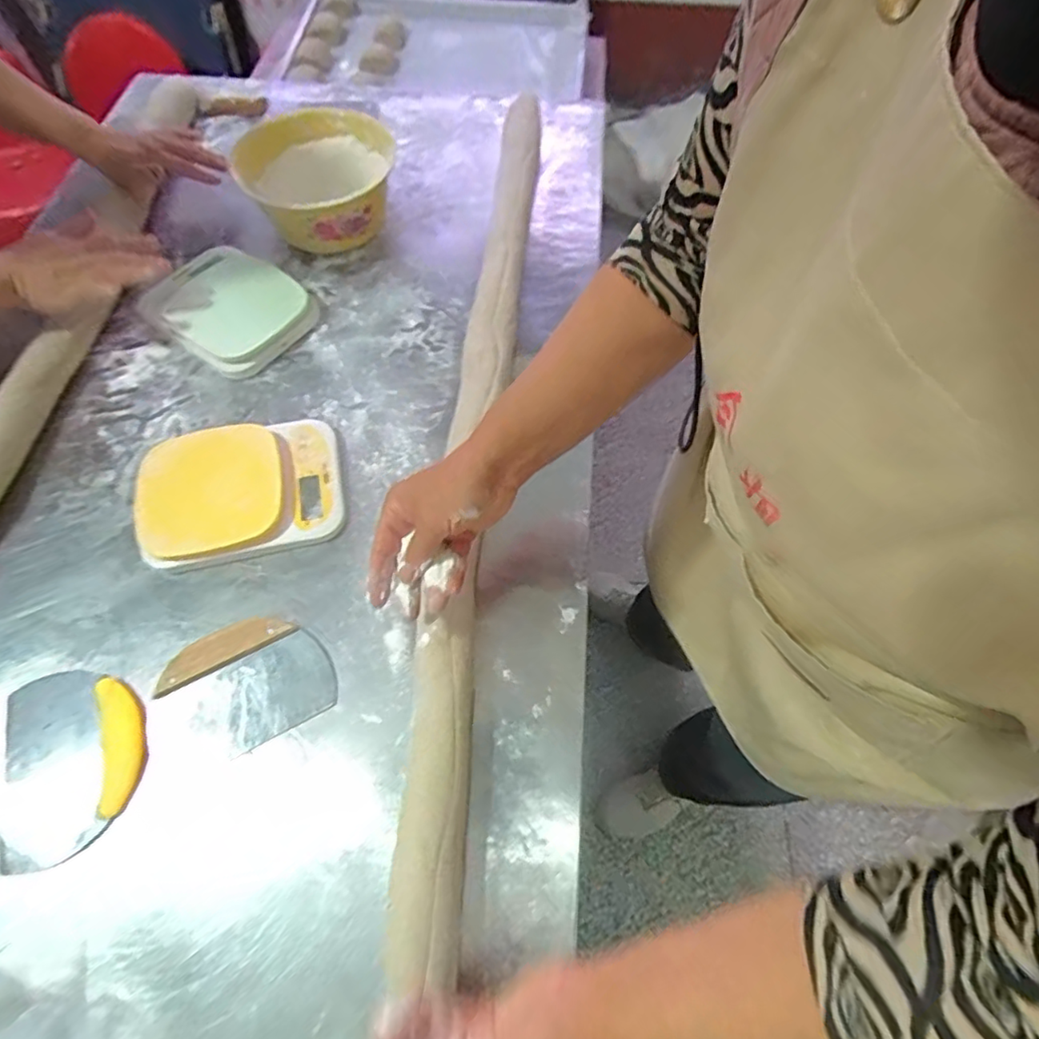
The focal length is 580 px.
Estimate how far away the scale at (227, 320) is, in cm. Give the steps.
Edges: (174, 270), (290, 348)
Real span ≈ 17.4 cm
Span in pixels = √((290 - 174)² + (348 - 270)²) = 140 px
Distance = focal length · real span / span in pixels = 580 · 17.4 / 140 = 72.1 cm
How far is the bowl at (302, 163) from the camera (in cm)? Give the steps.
Edges: (228, 161), (394, 161)
Real span ≈ 22.3 cm
Span in pixels = 394 - 228 = 166 px
Distance = focal length · real span / span in pixels = 580 · 22.3 / 166 = 77.9 cm
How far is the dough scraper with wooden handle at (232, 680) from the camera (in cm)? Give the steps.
Edges: (151, 733), (321, 642)
Real span ≈ 17.6 cm
Span in pixels = √((321 - 151)² + (733 - 642)²) = 193 px
Distance = focal length · real span / span in pixels = 580 · 17.6 / 193 = 52.9 cm
